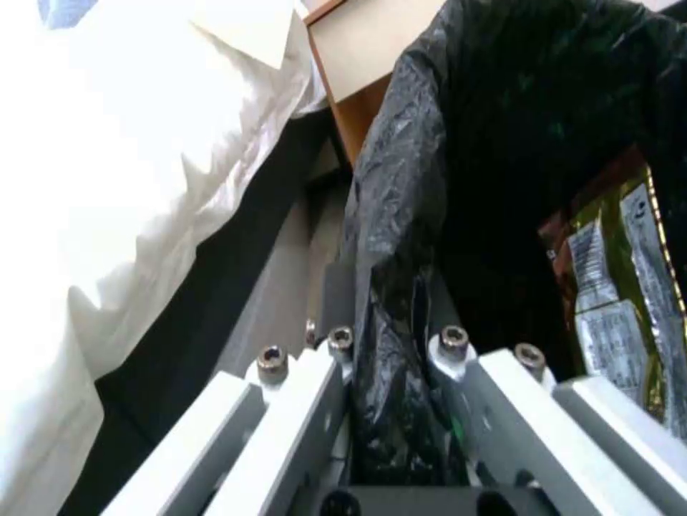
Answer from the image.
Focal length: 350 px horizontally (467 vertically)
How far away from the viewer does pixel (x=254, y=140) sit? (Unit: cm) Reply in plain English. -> Its depth is about 60.7 cm.
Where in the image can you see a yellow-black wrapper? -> (x=623, y=287)
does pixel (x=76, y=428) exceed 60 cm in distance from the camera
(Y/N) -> N
